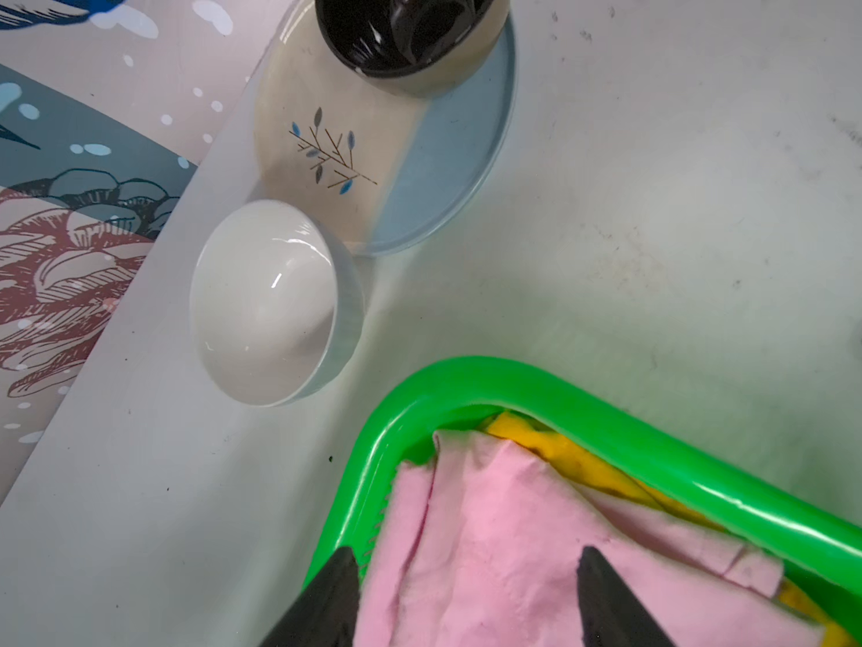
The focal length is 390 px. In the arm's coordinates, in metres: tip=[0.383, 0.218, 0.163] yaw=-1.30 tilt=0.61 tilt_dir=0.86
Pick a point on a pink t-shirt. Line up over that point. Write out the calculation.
Pink t-shirt: pixel (508, 602)
Spot straight below the gripper: (542, 463)
Offset right in the image ~ -0.019 m
Offset up in the image ~ -0.071 m
Image right, in the arm's axes = (cos(yaw), sin(yaw)) = (cos(-1.30), sin(-1.30)) = (0.267, -0.964)
Image up, in the arm's axes = (-sin(yaw), cos(yaw)) = (0.964, 0.267)
Move = offset right * image right + offset up * image up = -0.019 * (0.267, -0.964) + (-0.071) * (0.964, 0.267) = (-0.074, -0.001) m
Goal = tip + move = (0.383, 0.218) + (-0.074, -0.001) = (0.309, 0.217) m
Distance to move = sqrt((-0.074)**2 + (-0.001)**2) = 0.074 m
Lined up before moving (within 0.02 m)? 0.074 >= 0.02, so no
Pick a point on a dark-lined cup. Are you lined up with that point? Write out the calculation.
Dark-lined cup: pixel (407, 36)
Spot straight below the gripper: (542, 463)
Offset right in the image ~ -0.088 m
Offset up in the image ~ 0.236 m
Image right, in the arm's axes = (cos(yaw), sin(yaw)) = (cos(-1.30), sin(-1.30)) = (0.267, -0.964)
Image up, in the arm's axes = (-sin(yaw), cos(yaw)) = (0.964, 0.267)
Move = offset right * image right + offset up * image up = -0.088 * (0.267, -0.964) + 0.236 * (0.964, 0.267) = (0.204, 0.148) m
Goal = tip + move = (0.383, 0.218) + (0.204, 0.148) = (0.587, 0.366) m
Distance to move = sqrt(0.204**2 + 0.148**2) = 0.252 m
Lined up (within 0.02 m)? 0.252 >= 0.02, so no
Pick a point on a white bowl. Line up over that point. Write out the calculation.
White bowl: pixel (267, 303)
Spot straight below the gripper: (542, 463)
Offset right in the image ~ -0.210 m
Offset up in the image ~ 0.085 m
Image right, in the arm's axes = (cos(yaw), sin(yaw)) = (cos(-1.30), sin(-1.30)) = (0.267, -0.964)
Image up, in the arm's axes = (-sin(yaw), cos(yaw)) = (0.964, 0.267)
Move = offset right * image right + offset up * image up = -0.210 * (0.267, -0.964) + 0.085 * (0.964, 0.267) = (0.026, 0.225) m
Goal = tip + move = (0.383, 0.218) + (0.026, 0.225) = (0.409, 0.443) m
Distance to move = sqrt(0.026**2 + 0.225**2) = 0.226 m
Lined up before moving (within 0.02 m)? 0.226 >= 0.02, so no
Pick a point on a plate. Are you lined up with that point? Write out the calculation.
Plate: pixel (436, 169)
Spot straight below the gripper: (542, 463)
Offset right in the image ~ -0.080 m
Offset up in the image ~ 0.167 m
Image right, in the arm's axes = (cos(yaw), sin(yaw)) = (cos(-1.30), sin(-1.30)) = (0.267, -0.964)
Image up, in the arm's axes = (-sin(yaw), cos(yaw)) = (0.964, 0.267)
Move = offset right * image right + offset up * image up = -0.080 * (0.267, -0.964) + 0.167 * (0.964, 0.267) = (0.140, 0.122) m
Goal = tip + move = (0.383, 0.218) + (0.140, 0.122) = (0.523, 0.340) m
Distance to move = sqrt(0.140**2 + 0.122**2) = 0.186 m
Lined up (within 0.02 m)? 0.186 >= 0.02, so no
